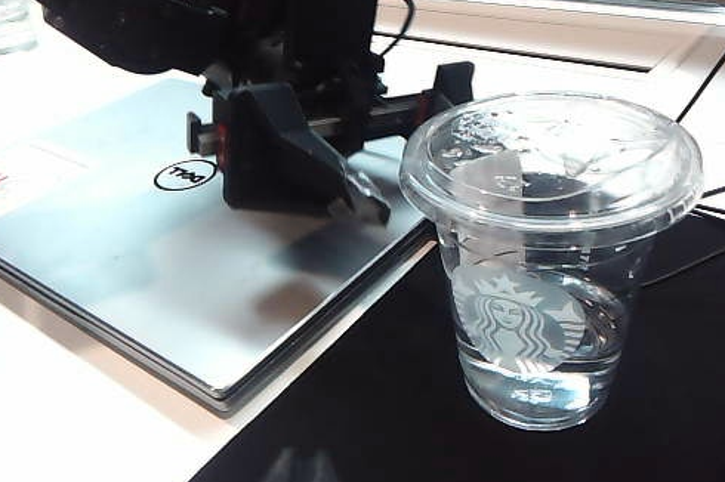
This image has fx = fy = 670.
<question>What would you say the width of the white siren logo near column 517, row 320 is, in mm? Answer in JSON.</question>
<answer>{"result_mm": 44}</answer>
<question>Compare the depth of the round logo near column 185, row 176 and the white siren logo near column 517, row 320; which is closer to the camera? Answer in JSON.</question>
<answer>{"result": "white siren logo"}</answer>
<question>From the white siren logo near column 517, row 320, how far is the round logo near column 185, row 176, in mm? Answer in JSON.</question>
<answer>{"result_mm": 272}</answer>
